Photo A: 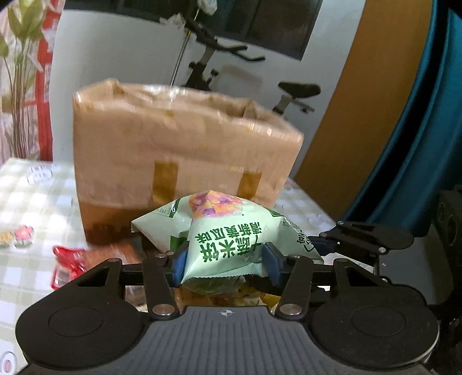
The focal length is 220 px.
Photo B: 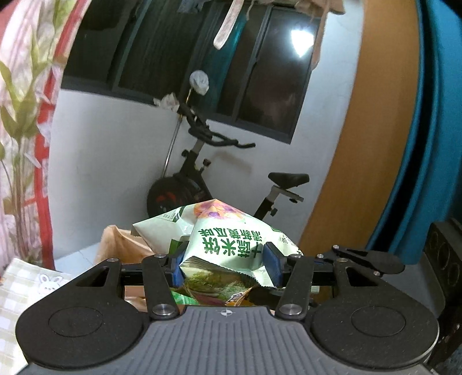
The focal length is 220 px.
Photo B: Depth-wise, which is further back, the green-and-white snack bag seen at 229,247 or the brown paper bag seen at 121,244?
That would be the brown paper bag.

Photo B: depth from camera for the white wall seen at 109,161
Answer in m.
That's 1.171 m.

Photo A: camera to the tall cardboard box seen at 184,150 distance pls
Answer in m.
Looks like 0.234 m.

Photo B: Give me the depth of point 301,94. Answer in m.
Estimated at 1.304 m.

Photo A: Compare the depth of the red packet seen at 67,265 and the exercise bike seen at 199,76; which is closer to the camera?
The red packet is closer.

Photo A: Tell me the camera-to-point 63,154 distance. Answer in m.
Maybe 0.940 m.

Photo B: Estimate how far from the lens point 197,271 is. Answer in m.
Looks like 0.123 m.

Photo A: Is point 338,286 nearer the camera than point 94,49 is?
yep

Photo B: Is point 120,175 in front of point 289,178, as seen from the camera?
nope

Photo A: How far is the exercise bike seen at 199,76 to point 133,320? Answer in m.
Estimated: 1.396 m.

